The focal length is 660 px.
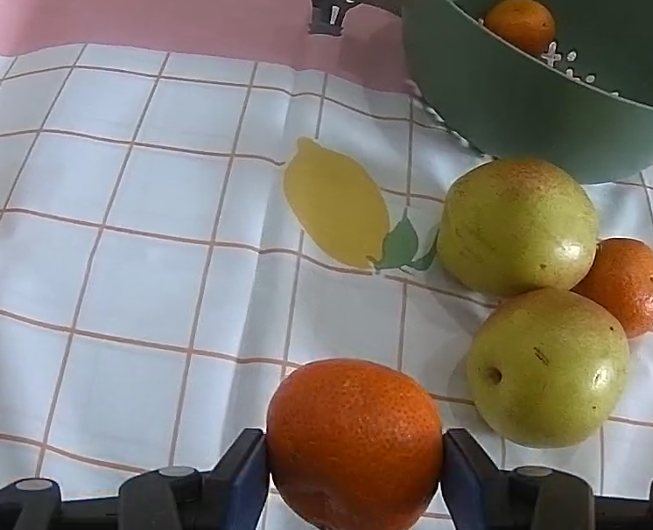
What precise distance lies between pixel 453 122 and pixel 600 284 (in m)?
0.108

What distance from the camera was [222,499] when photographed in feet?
0.340

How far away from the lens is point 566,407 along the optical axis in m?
0.227

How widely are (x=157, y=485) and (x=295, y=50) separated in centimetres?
30.1

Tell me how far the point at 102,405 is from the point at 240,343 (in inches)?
2.35

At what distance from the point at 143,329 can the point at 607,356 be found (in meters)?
0.180

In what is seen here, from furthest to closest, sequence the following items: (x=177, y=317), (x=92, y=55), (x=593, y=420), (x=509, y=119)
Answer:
(x=92, y=55) → (x=509, y=119) → (x=177, y=317) → (x=593, y=420)

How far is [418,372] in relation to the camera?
265mm

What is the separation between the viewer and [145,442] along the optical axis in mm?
231

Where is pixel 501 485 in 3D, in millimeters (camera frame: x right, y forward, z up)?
(30, 105, -38)

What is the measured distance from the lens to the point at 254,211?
0.945ft

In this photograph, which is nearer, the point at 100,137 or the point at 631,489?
the point at 631,489

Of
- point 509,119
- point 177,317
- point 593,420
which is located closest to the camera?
point 593,420

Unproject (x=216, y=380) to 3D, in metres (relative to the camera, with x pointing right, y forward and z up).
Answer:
(-0.042, 0.247, -0.044)

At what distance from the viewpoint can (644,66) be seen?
0.378 m

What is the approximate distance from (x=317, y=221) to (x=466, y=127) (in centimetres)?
9.0

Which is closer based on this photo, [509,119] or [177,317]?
[177,317]

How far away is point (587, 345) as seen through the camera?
22.9 cm

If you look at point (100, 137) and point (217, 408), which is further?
point (100, 137)

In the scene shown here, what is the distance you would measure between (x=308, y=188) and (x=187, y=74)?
98mm

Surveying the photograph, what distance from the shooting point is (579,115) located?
0.868 feet

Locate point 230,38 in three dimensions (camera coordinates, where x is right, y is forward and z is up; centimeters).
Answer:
(-5.6, 35.7, 13.0)

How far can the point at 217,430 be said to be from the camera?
0.238 metres
